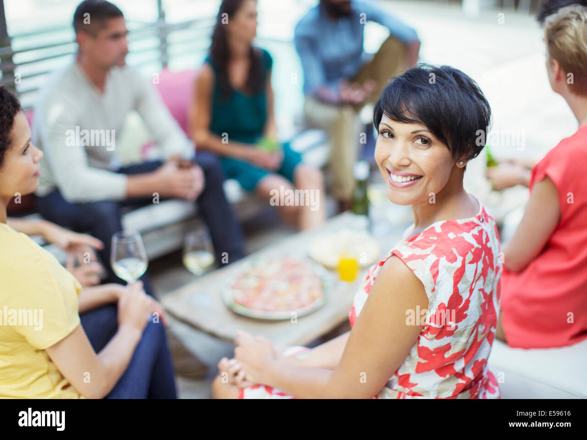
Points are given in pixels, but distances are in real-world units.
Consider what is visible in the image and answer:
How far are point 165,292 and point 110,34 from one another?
4.22ft

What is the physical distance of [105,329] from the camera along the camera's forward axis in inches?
65.8

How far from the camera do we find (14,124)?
1.25 meters

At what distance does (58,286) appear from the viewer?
4.02 feet

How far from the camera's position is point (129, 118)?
3.27 meters

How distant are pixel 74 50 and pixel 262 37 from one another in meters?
1.55

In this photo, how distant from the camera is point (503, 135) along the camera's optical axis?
3.67 meters

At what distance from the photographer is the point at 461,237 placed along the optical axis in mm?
1127

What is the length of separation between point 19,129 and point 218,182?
1.72 m

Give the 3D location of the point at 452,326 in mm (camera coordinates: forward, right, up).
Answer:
(1108, 308, -205)

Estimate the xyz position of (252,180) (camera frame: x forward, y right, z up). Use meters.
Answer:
(3.22, -0.23, 0.22)

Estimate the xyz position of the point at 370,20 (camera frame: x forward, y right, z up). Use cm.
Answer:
(409, 55, 143)

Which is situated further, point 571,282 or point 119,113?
point 119,113

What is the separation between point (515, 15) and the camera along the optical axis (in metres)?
9.15

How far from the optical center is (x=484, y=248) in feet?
3.77

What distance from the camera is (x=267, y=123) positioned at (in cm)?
345

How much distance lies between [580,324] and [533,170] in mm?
472

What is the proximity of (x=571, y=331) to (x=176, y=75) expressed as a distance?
275cm

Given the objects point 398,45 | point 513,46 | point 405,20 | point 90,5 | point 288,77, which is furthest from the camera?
point 405,20

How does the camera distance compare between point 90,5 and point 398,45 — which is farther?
point 398,45

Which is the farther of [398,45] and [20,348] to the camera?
[398,45]

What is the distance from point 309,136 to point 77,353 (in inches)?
109

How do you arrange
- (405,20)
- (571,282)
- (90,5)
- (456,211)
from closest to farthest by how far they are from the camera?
(456,211) → (571,282) → (90,5) → (405,20)
